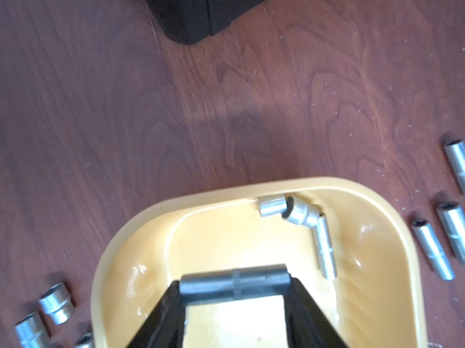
Were this image turned on its side clockwise, would the short socket at pixel x=56, y=300 be shown above or below the long socket at pixel x=450, y=211?
Answer: above
If this photo were flipped top-to-bottom, on which side of centre would the long socket at pixel x=450, y=211 be: left or right?
Answer: right
